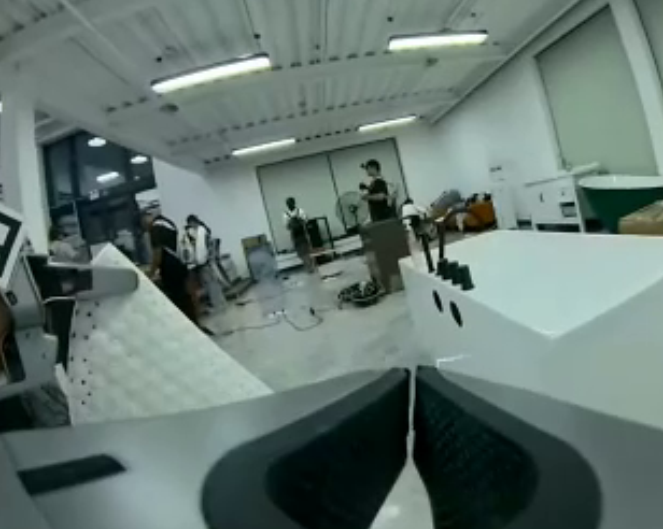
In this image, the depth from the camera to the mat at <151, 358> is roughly 36 cm.
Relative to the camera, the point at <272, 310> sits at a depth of 426 cm.
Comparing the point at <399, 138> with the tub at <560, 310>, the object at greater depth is the point at <399, 138>.
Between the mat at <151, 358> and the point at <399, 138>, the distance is 656 cm.
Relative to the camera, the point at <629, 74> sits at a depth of 212 cm.
